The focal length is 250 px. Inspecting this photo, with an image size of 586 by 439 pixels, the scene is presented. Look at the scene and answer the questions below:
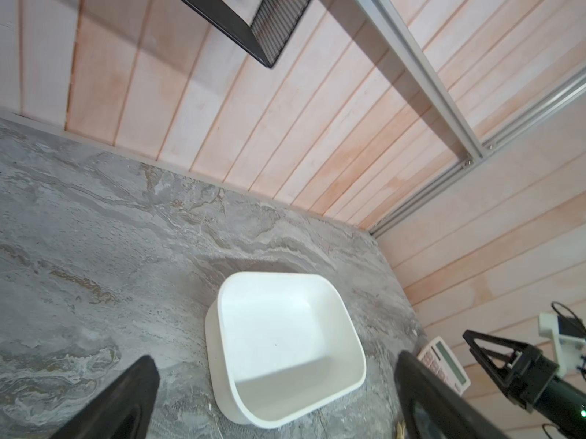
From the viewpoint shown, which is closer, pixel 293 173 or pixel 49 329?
pixel 49 329

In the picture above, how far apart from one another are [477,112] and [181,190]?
712 millimetres

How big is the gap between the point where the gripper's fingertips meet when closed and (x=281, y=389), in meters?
0.284

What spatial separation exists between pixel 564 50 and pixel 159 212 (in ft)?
2.934

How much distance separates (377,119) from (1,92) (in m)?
0.618

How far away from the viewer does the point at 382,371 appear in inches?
19.69

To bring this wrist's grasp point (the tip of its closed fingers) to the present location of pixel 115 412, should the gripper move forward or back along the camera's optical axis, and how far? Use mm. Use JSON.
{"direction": "back", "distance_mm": 29}

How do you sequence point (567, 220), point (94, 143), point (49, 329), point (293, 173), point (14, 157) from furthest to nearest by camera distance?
point (567, 220) → point (293, 173) → point (94, 143) → point (14, 157) → point (49, 329)

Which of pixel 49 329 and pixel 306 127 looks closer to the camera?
pixel 49 329

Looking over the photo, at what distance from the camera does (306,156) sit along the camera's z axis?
0.562m

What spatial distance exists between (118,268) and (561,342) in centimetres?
62.4

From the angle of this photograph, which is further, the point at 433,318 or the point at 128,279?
the point at 433,318

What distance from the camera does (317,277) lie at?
420 mm

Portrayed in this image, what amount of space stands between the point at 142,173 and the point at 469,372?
2.945ft

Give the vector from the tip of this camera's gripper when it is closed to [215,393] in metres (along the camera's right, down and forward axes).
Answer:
(-0.080, 0.132, 0.174)

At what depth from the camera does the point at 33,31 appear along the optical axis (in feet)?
0.863

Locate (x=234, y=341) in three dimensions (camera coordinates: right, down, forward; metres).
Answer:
(-0.080, 0.154, 0.322)

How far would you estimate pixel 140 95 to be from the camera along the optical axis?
1.159ft

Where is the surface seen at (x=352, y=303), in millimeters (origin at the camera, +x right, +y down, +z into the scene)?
(132, 179, 566)

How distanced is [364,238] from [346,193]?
7.33 inches

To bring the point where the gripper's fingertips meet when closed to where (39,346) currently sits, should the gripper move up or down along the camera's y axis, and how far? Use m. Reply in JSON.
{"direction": "down", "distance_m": 0.055}

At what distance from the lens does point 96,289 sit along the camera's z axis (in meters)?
0.257

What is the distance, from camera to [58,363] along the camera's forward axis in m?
0.205

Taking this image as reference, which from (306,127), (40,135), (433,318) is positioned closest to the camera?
(40,135)

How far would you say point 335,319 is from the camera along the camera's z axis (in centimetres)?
42.4

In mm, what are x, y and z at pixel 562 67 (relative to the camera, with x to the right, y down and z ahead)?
(621, -330, 627)

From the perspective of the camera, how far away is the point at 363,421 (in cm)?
39.8
